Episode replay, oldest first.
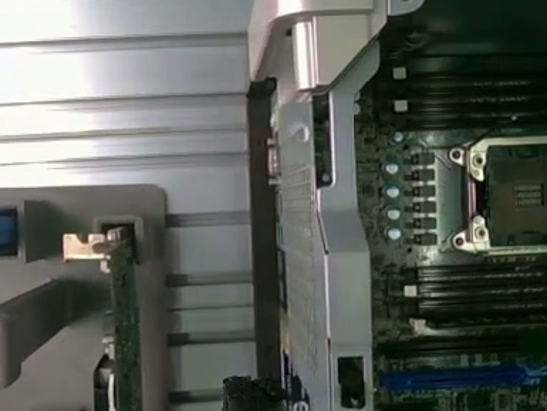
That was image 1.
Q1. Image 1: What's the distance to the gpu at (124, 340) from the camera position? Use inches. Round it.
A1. 12in

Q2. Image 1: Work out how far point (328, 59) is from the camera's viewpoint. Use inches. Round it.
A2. 8in

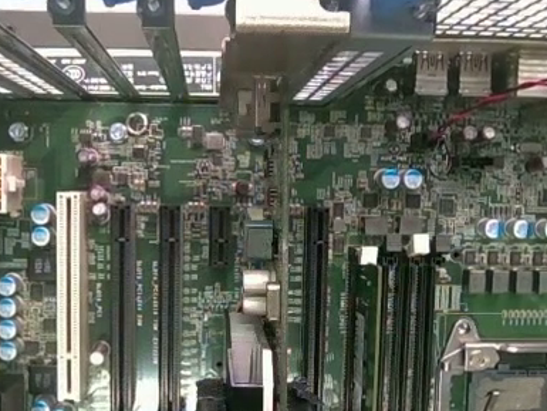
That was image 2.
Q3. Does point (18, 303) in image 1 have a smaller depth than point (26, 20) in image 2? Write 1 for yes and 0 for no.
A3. 0

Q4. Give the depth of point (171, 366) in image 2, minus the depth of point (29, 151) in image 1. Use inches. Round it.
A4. -5in

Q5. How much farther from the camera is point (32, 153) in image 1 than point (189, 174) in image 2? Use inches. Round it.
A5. 5in

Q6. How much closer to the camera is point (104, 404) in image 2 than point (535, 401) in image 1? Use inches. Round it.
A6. 6in

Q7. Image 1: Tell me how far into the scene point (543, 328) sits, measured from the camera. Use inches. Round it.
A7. 15in

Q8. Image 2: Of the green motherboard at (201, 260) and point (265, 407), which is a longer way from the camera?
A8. The green motherboard at (201, 260)

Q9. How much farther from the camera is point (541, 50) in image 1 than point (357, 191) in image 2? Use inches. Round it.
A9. 5in

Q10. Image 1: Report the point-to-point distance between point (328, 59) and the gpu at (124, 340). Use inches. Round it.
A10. 7in

